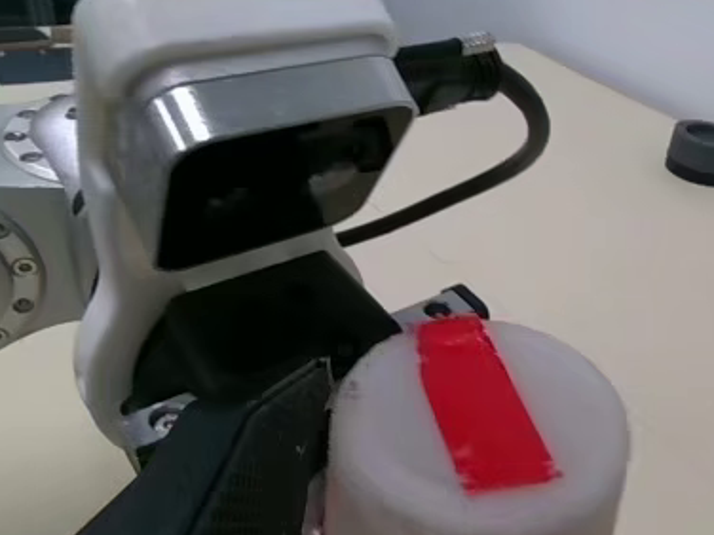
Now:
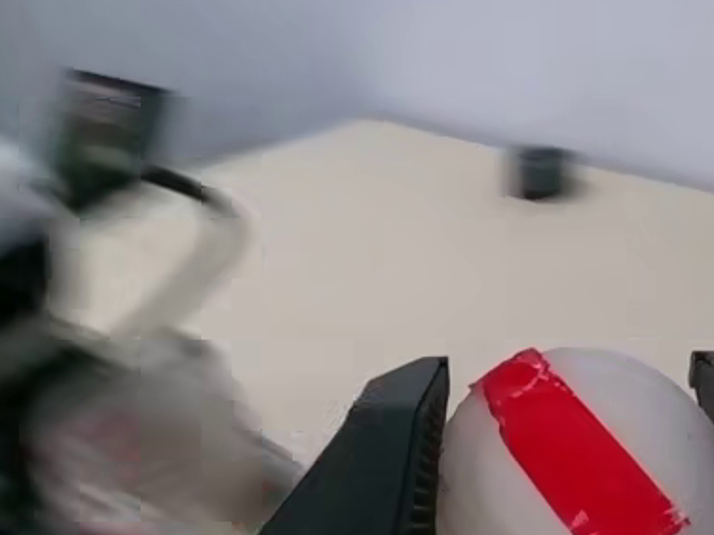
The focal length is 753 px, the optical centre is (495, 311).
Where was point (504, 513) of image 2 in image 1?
moved
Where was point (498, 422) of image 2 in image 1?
on the gripper
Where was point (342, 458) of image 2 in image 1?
on the gripper
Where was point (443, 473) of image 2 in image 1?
on the gripper
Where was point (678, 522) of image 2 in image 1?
on the gripper
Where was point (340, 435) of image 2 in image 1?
on the gripper
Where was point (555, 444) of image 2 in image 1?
on the gripper
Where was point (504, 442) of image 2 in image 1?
on the gripper
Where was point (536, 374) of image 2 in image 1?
on the gripper
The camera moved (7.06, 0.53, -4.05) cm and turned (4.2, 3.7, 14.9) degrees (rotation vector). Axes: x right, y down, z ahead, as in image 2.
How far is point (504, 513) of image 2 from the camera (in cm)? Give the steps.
In image 1: it moved, so can't triangulate
Estimated depth ≈ 7.8 cm
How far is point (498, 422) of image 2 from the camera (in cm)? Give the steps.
In image 1: it moves with the camera, so can't triangulate
Estimated depth ≈ 8.4 cm
